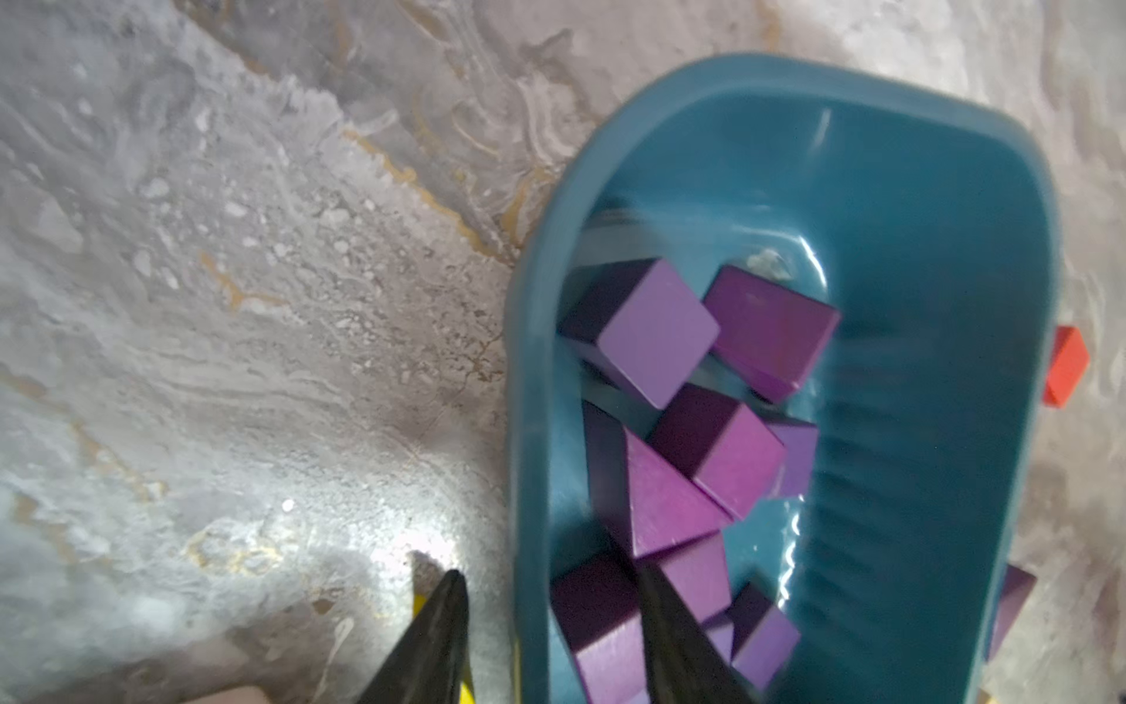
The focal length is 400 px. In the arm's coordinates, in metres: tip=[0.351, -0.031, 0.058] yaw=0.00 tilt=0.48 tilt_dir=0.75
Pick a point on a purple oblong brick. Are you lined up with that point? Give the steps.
Purple oblong brick: pixel (709, 436)
Going straight down, the gripper lands at: (507, 495)
Gap right in the picture ~ 0.060 m
Gap up in the picture ~ 0.022 m
Picture right, in the arm's axes = (cos(yaw), sin(yaw)) = (cos(0.00), sin(0.00)) = (1.000, 0.000)
Picture up, in the arm's axes = (-sin(yaw), cos(yaw)) = (0.000, 1.000)
Move = gap right * picture right + gap up * picture up = 0.060 * (1.000, 0.000) + 0.022 * (0.000, 1.000) = (0.060, 0.022) m
Target = tip + move = (0.351, -0.031) + (0.060, 0.022) = (0.411, -0.009) m
Distance to move = sqrt(0.060**2 + 0.022**2) = 0.064 m
Lined up (within 0.02 m)? 0.064 >= 0.02, so no
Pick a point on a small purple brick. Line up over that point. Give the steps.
Small purple brick: pixel (639, 326)
Going straight down, the gripper lands at: (507, 495)
Gap right in the picture ~ 0.029 m
Gap up in the picture ~ 0.056 m
Picture right, in the arm's axes = (cos(yaw), sin(yaw)) = (cos(0.00), sin(0.00)) = (1.000, 0.000)
Picture up, in the arm's axes = (-sin(yaw), cos(yaw)) = (0.000, 1.000)
Move = gap right * picture right + gap up * picture up = 0.029 * (1.000, 0.000) + 0.056 * (0.000, 1.000) = (0.029, 0.056) m
Target = tip + move = (0.351, -0.031) + (0.029, 0.056) = (0.380, 0.025) m
Distance to move = sqrt(0.029**2 + 0.056**2) = 0.063 m
Lined up before moving (within 0.02 m)? 0.063 >= 0.02, so no
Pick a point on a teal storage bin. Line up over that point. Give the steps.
Teal storage bin: pixel (854, 184)
Going straight down, the gripper lands at: (507, 495)
Gap right in the picture ~ 0.096 m
Gap up in the picture ~ 0.094 m
Picture right, in the arm's axes = (cos(yaw), sin(yaw)) = (cos(0.00), sin(0.00)) = (1.000, 0.000)
Picture up, in the arm's axes = (-sin(yaw), cos(yaw)) = (0.000, 1.000)
Move = gap right * picture right + gap up * picture up = 0.096 * (1.000, 0.000) + 0.094 * (0.000, 1.000) = (0.096, 0.094) m
Target = tip + move = (0.351, -0.031) + (0.096, 0.094) = (0.447, 0.063) m
Distance to move = sqrt(0.096**2 + 0.094**2) = 0.134 m
Lined up before moving (within 0.02 m)? 0.134 >= 0.02, so no
